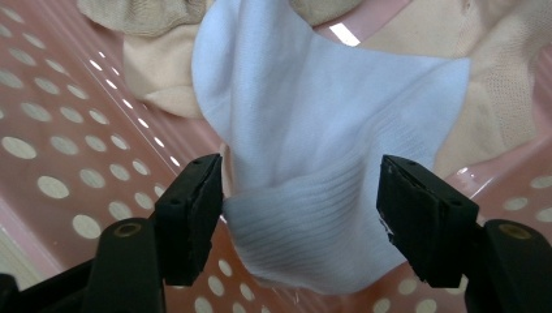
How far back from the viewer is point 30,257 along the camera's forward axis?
0.225ft

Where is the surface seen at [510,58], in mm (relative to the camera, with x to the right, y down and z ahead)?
(110, -46, 131)

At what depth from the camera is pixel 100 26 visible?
145 millimetres

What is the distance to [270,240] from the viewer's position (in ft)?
0.298

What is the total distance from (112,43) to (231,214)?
4.69 inches

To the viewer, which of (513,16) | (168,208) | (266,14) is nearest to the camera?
(168,208)

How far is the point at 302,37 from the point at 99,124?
0.097 m

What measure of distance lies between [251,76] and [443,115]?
92 millimetres

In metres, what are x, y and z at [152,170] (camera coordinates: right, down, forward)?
(-0.059, 0.007, 0.135)

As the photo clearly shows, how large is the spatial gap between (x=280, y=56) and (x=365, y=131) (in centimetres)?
5.2

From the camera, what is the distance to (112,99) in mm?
144

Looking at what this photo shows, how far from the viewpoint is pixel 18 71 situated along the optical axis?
0.105 metres

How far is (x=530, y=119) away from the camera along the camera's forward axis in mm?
135

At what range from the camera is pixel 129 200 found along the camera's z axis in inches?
4.23

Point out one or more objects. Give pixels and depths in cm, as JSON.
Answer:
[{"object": "white sock", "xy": [326, 142], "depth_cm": 13.5}]

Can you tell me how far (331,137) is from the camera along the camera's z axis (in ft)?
0.443

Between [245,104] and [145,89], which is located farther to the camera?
[145,89]

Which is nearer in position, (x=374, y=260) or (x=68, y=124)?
(x=68, y=124)
